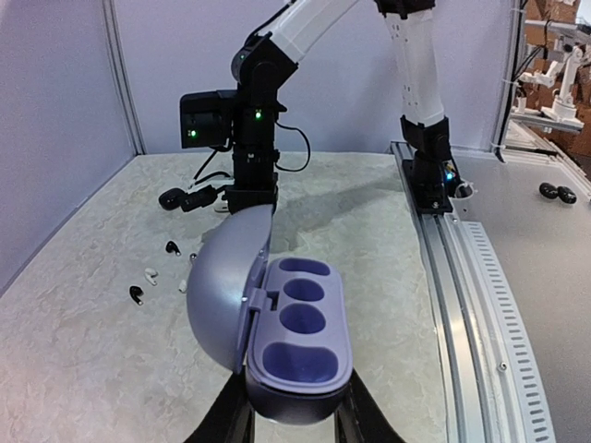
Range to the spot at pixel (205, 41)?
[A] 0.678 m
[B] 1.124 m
[A] 0.678 m
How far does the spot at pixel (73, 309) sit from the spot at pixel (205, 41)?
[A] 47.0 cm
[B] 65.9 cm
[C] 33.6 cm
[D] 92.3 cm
[B] 65.9 cm
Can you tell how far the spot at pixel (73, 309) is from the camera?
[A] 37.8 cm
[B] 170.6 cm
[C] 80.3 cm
[A] 37.8 cm
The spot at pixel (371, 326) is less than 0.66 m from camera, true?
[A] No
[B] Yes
[B] Yes
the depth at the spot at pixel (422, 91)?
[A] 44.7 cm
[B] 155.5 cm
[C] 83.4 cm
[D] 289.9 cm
[A] 44.7 cm
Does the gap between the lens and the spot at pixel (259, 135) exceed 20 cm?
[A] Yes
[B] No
[A] Yes
